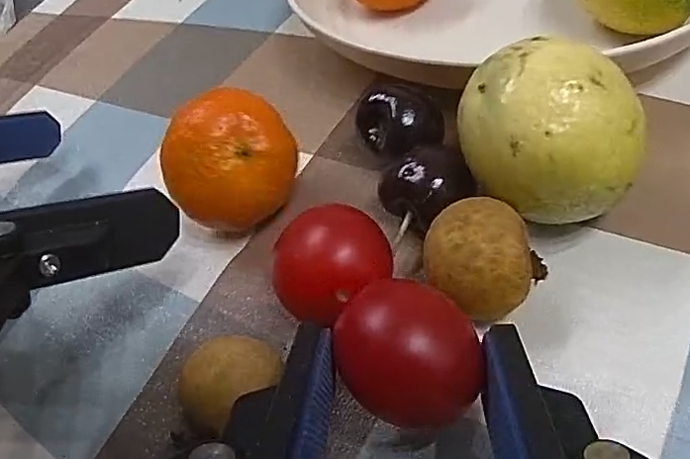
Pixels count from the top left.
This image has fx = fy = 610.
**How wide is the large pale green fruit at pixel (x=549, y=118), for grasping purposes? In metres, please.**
0.04 metres, roughly.

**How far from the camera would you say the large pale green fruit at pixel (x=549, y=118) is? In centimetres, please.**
Looks like 13 centimetres.

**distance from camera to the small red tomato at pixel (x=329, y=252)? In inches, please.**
I'd say 6 inches.

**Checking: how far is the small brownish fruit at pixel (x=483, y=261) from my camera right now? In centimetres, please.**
Around 14 centimetres.

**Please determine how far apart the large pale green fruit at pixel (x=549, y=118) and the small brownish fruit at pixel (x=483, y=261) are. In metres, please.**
I get 0.04 metres.

